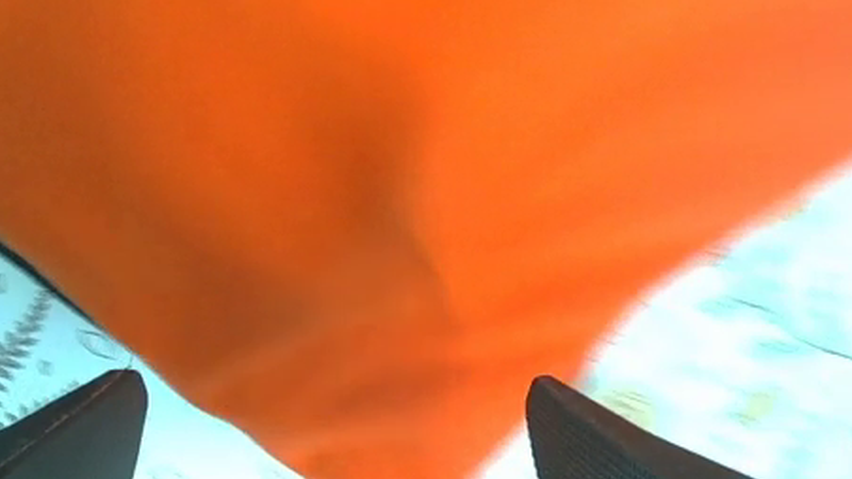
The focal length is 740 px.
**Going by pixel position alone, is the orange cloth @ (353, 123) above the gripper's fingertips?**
yes

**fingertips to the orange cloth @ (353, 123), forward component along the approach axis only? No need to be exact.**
approx. 6 centimeters

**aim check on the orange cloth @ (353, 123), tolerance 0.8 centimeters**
no

